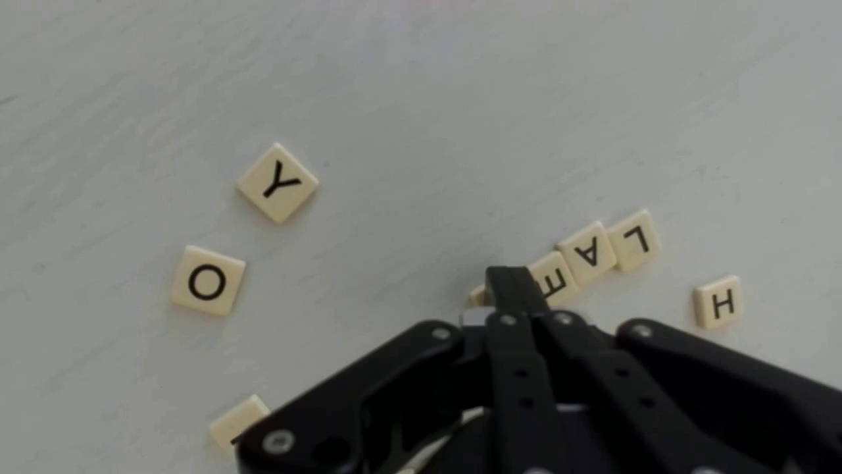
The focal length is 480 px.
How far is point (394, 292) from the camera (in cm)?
17.0
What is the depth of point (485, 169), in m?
0.170
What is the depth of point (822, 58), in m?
0.193
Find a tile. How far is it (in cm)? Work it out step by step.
Pixel: (276, 183)
Edges: (255, 163), (300, 205)
Size in pixels = √((300 - 255)² + (205 - 163)²) = 62 px
Real size ≈ 1.9 cm
Distance = focal length · real size / size in pixels = 480 · 1.9 / 62 = 14.7 cm
